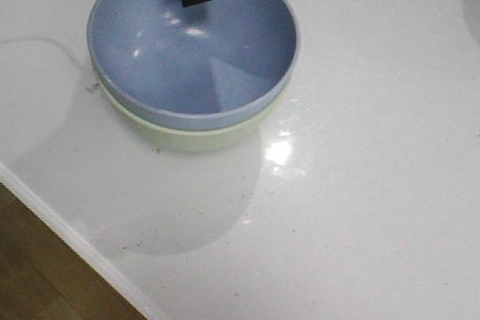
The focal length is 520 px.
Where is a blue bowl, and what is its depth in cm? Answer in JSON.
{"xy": [196, 68], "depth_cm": 39.4}
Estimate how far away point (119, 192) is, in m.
0.37
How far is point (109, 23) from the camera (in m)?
0.35
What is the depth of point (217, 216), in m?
0.36
